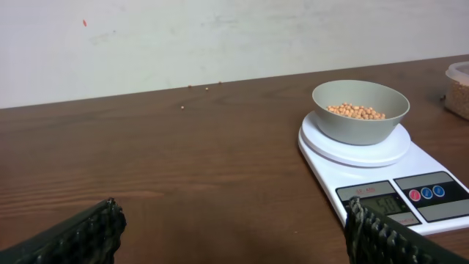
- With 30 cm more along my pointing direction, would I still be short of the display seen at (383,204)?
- no
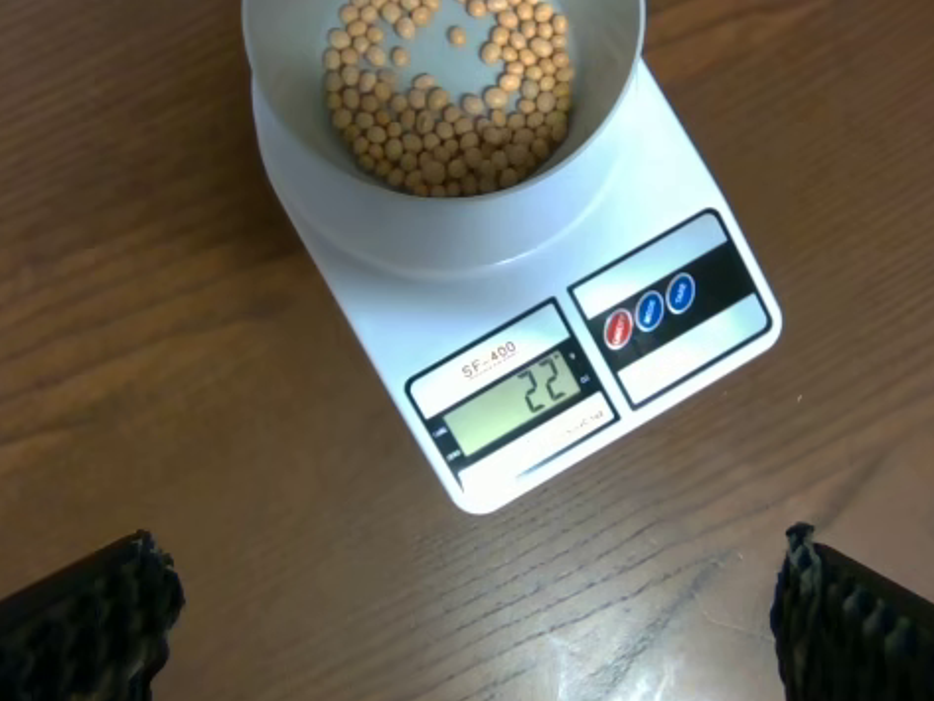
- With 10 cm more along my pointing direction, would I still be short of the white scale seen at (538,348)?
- yes
